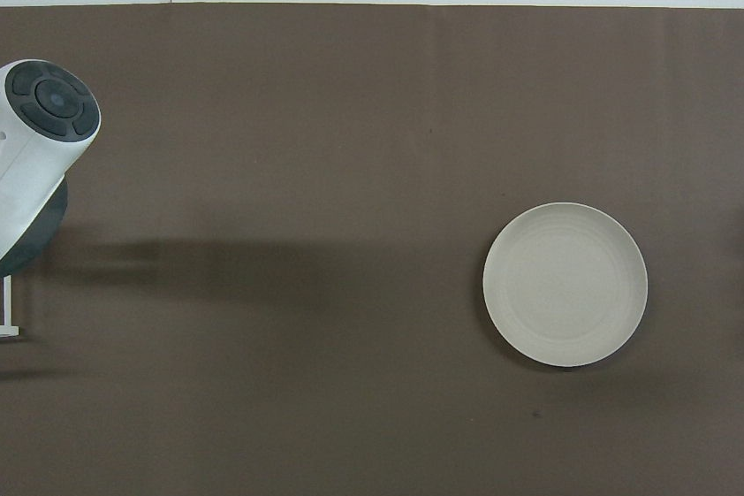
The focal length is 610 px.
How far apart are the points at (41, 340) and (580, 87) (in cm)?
84.8
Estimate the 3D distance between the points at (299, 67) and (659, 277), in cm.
60.0
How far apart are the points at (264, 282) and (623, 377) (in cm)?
51.9
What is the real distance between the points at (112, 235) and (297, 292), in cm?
27.3
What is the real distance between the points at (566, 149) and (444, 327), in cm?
31.2
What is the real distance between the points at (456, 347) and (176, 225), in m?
0.431
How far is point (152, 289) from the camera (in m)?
0.847
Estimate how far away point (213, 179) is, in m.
0.875
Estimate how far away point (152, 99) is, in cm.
88.2
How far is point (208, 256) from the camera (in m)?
0.856
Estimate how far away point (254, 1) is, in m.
0.897
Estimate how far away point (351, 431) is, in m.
0.836
